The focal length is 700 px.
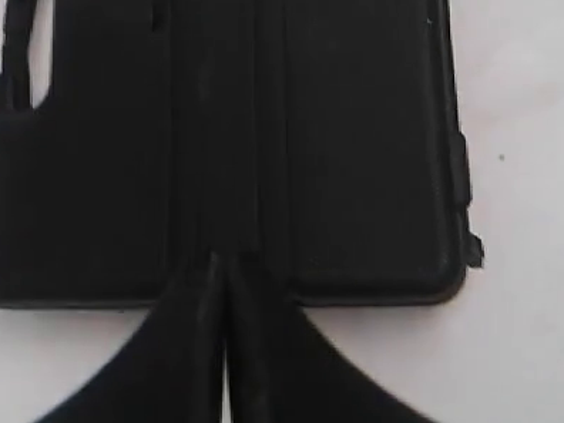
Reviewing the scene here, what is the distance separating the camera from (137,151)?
294mm

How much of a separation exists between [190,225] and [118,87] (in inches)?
2.80

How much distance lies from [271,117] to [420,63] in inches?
2.43

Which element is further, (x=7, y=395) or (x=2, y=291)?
(x=7, y=395)

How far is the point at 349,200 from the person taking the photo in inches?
10.80

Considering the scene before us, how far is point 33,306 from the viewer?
1.014 ft

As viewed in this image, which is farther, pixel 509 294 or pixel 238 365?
pixel 509 294

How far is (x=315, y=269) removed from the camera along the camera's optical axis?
0.273 m

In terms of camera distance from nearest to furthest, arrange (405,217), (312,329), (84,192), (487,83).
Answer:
(312,329) → (405,217) → (84,192) → (487,83)

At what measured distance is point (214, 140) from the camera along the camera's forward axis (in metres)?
0.287

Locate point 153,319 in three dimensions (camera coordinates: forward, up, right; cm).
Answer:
(9.2, -1.4, -1.7)

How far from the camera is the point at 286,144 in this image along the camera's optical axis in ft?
0.925

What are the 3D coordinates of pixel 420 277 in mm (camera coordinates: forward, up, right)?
(267, -23, 50)

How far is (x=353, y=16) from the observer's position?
284 mm

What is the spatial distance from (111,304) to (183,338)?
22.0 centimetres

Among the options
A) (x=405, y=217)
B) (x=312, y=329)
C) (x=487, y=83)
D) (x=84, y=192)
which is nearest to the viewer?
(x=312, y=329)

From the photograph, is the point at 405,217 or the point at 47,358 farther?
the point at 47,358

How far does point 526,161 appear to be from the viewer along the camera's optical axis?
1.050 ft

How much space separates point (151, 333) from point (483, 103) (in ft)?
0.884

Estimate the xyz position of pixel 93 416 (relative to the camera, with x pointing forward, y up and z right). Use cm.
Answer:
(6.9, -2.0, -1.8)

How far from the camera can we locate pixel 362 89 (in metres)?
0.279

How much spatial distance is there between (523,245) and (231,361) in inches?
9.41

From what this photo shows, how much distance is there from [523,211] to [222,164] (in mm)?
132
